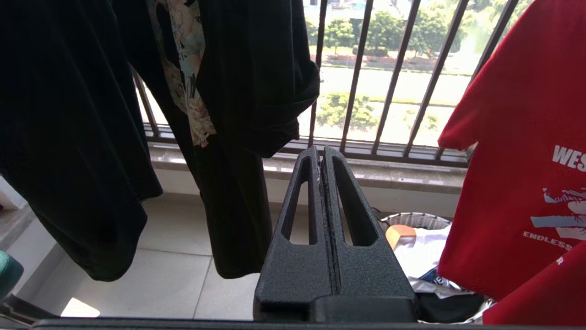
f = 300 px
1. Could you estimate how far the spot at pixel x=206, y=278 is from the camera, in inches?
47.6
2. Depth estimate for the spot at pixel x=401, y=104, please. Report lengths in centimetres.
110.3
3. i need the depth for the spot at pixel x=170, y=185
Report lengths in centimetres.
136.2
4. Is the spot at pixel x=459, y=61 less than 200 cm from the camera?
yes
